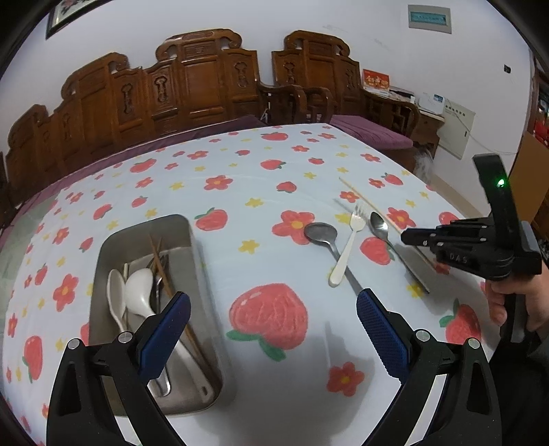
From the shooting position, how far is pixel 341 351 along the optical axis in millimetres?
170

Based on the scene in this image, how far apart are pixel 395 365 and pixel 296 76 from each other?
1498 millimetres

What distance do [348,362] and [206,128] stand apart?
1183 millimetres

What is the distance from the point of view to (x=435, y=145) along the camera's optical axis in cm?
125.0

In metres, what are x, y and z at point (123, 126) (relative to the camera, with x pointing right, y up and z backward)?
(-0.882, 0.628, -0.881)

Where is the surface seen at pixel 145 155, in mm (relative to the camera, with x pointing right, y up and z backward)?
(-386, 232, -517)

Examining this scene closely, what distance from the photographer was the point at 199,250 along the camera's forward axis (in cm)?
26.0

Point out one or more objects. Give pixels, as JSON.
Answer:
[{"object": "steel tray", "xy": [202, 274]}]

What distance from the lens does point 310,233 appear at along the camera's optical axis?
0.904 ft

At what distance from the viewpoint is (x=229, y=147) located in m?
0.506

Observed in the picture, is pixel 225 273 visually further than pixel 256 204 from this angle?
No

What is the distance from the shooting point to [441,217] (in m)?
0.315

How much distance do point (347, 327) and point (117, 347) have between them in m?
0.194

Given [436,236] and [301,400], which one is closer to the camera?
[301,400]

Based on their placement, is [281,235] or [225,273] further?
[281,235]

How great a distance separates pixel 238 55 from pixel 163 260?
1.303 metres

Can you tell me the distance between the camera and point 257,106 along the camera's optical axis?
3.675 feet

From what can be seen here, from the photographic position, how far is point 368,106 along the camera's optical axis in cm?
123.7
